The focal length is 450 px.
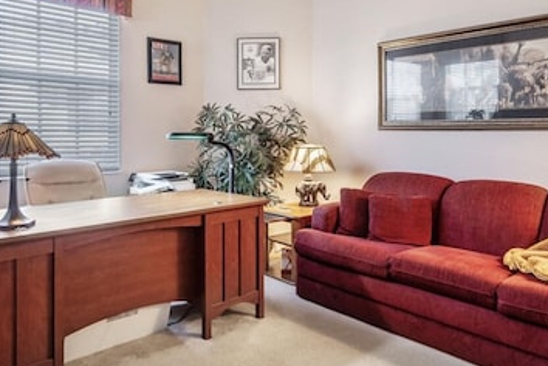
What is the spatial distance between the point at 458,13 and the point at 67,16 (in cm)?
317

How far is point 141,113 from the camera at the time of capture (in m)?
4.14

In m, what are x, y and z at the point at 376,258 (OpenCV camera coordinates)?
(0.64, 0.46, 2.84)

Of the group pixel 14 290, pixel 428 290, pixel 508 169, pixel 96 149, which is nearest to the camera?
pixel 14 290

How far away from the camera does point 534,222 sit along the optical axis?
281 centimetres

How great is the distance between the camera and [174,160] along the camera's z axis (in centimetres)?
442

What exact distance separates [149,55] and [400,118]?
2.37 m

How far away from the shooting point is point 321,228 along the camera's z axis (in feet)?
11.0

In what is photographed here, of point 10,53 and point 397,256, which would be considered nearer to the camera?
point 397,256

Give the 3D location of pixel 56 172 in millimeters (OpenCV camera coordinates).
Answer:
(-1469, -73, 2965)

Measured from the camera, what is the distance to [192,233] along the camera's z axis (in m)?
2.75

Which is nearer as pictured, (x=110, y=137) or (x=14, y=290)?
(x=14, y=290)

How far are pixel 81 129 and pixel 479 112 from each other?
3230 mm

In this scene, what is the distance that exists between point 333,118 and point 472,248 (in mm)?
1856

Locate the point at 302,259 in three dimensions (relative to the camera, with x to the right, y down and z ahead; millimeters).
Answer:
(207, 558, 3345)

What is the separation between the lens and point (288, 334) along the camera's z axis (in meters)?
2.80

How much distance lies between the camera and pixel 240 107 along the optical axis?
4.54 meters

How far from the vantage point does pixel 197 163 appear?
453 centimetres

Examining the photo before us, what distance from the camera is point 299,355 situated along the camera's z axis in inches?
99.7

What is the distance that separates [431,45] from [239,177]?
77.1 inches

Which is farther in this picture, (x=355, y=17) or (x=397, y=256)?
(x=355, y=17)

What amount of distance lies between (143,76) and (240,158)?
3.98ft

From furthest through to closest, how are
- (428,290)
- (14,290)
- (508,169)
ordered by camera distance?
(508,169) > (428,290) > (14,290)
